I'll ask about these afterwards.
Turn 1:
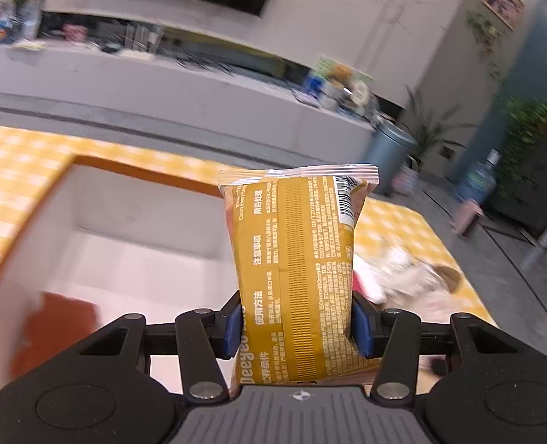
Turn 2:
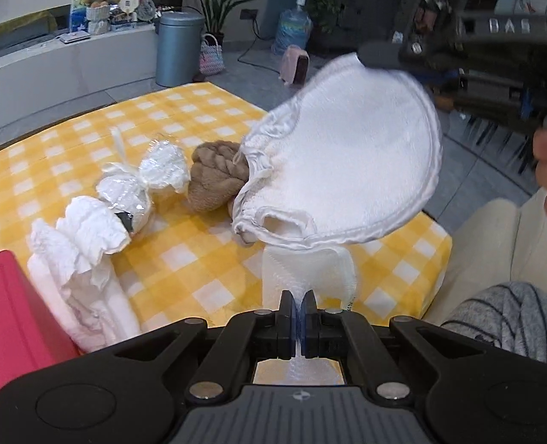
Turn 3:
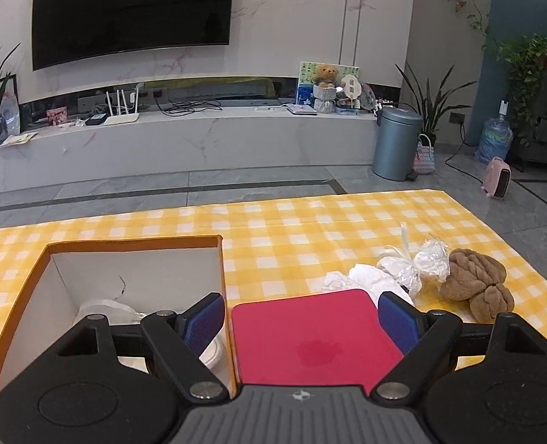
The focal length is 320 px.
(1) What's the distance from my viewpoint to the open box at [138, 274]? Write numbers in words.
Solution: thirty-four centimetres
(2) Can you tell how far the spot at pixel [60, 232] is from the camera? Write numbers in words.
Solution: fifty-one centimetres
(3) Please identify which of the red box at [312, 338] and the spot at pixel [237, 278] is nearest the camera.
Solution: the red box at [312, 338]
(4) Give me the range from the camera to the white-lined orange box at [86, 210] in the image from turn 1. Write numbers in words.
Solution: thirty-six centimetres
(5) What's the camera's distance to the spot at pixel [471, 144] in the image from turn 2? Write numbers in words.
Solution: one hundred eighty-nine centimetres
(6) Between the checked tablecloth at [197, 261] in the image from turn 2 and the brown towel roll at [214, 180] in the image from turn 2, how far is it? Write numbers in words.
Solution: eight centimetres
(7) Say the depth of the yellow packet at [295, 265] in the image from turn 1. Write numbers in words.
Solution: twelve centimetres
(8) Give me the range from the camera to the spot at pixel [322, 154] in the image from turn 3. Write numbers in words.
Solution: one hundred eighty-one centimetres
